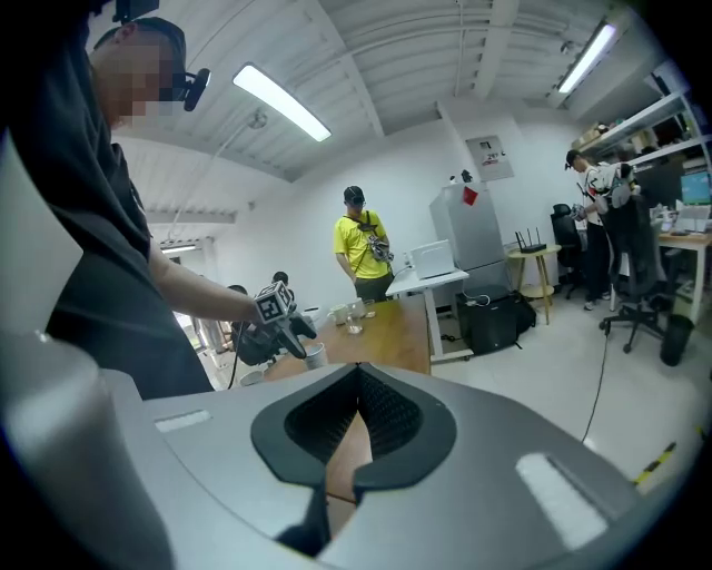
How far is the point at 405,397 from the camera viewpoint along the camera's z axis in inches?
2.56

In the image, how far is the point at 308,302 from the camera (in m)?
2.81

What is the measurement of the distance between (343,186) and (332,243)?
87.3 centimetres

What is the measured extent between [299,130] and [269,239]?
1943 mm

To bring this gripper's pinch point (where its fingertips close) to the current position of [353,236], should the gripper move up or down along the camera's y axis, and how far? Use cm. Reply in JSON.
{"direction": "up", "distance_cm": 45.4}

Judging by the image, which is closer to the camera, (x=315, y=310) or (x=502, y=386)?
(x=502, y=386)

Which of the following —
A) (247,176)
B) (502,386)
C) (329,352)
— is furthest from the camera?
(247,176)

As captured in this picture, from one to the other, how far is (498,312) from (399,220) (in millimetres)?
1567

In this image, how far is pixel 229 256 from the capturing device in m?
3.42

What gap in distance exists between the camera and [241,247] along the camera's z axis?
321.0cm

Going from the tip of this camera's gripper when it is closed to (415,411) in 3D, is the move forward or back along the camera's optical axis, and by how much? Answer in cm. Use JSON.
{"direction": "back", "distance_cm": 4.8}

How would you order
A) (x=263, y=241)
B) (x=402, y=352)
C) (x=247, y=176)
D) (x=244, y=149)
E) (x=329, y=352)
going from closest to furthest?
(x=402, y=352) → (x=329, y=352) → (x=244, y=149) → (x=247, y=176) → (x=263, y=241)

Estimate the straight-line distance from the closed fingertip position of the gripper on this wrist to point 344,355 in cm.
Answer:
50.1

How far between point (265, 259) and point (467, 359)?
11.418 feet

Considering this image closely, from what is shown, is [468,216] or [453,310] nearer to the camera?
[468,216]

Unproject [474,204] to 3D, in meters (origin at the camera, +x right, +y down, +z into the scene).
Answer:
(1.095, -0.727, 1.345)

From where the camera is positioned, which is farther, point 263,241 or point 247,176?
point 263,241

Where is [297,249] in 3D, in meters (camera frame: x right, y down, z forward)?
(-1.071, -0.511, 2.723)

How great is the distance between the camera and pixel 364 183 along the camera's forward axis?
218.4cm

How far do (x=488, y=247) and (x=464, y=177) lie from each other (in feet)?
2.55

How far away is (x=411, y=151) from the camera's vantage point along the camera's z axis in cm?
189.4

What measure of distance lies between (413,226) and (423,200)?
362mm

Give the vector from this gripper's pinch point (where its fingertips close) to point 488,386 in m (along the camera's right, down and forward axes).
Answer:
(0.901, 0.692, 0.767)

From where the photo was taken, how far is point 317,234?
2.55 meters

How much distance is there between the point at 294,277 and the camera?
2.83 meters

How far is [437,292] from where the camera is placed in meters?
2.17

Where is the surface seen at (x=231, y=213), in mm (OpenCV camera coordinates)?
(-2884, -1497, 3064)
